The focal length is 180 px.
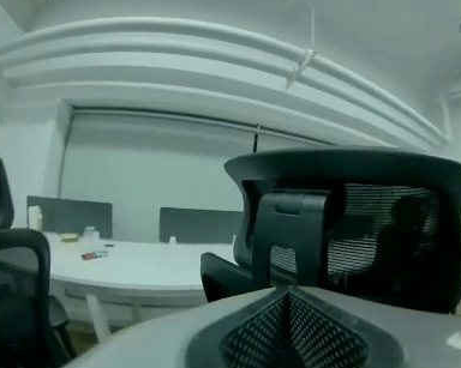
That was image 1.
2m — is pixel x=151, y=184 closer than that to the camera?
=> yes
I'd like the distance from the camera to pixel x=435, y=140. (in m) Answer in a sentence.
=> Its depth is about 1.35m.
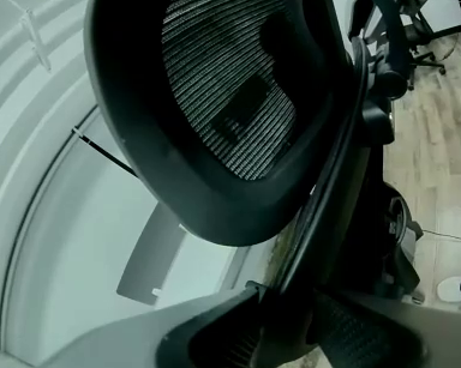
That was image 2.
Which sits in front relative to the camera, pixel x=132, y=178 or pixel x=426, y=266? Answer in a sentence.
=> Pixel x=426, y=266 is closest.
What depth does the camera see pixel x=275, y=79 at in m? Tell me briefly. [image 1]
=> 1.37m.
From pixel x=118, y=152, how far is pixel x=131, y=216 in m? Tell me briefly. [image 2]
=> roughly 0.46m
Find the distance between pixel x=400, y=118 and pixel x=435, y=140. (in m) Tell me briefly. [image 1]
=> Estimated: 0.84m.
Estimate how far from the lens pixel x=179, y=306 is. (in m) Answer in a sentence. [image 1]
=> Pixel x=179, y=306 sits about 1.44m away.
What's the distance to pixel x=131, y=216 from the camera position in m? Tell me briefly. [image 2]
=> Roughly 1.27m.
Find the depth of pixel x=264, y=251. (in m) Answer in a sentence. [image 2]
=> Its depth is about 1.54m.
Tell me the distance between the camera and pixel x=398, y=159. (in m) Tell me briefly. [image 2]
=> Somewhere near 0.95m.
